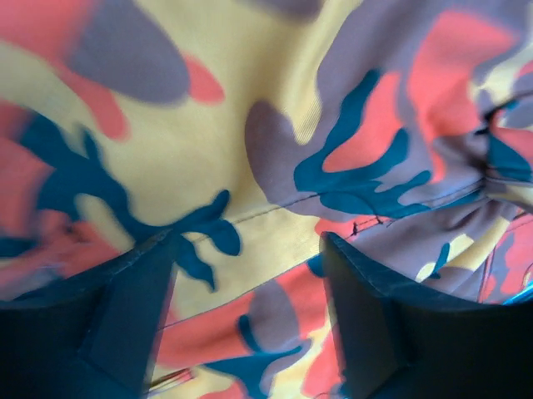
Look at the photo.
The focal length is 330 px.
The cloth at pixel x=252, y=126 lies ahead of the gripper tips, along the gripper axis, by 4 centimetres.
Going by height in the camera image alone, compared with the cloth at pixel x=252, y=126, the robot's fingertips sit lower.
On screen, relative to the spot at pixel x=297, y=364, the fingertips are higher.
